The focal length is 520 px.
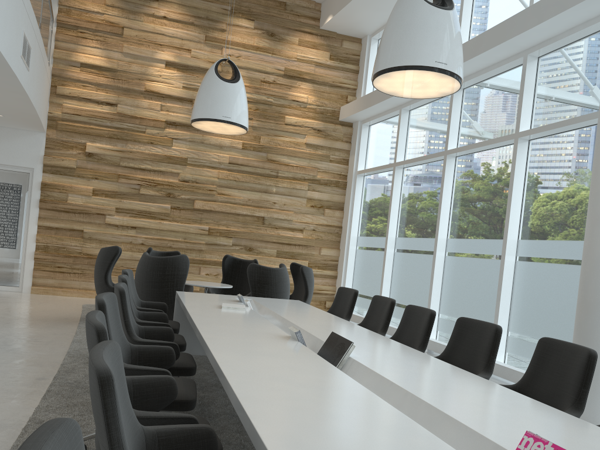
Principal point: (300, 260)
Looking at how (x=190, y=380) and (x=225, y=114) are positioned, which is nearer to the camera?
(x=190, y=380)

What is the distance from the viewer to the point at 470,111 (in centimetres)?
811

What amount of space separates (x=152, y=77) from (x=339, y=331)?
820 cm

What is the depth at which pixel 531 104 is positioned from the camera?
6.85 metres

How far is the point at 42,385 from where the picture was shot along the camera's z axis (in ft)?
14.4

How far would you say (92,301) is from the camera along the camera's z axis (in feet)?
32.2

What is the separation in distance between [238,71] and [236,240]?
13.0 feet

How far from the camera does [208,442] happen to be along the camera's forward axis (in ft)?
6.66

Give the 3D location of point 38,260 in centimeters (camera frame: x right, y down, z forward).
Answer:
(-503, -1, 999)

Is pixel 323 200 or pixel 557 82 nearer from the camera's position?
pixel 557 82

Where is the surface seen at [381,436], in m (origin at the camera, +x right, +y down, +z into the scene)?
(0.28, 0.61, 1.80)

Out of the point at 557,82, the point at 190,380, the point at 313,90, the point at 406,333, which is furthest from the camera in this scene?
the point at 313,90

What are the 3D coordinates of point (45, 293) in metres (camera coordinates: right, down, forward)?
(-4.91, 0.62, 10.03)

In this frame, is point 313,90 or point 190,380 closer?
point 190,380

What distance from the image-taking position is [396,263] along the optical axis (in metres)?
9.75

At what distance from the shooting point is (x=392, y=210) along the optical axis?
9822 mm

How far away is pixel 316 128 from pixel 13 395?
28.2ft

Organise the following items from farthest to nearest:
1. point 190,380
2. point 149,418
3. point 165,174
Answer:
point 165,174 > point 190,380 > point 149,418

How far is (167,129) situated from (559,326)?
26.3ft

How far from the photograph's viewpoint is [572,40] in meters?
6.26

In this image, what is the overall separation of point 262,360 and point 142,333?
165cm

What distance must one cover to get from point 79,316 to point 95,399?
716cm

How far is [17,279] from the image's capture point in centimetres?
1005
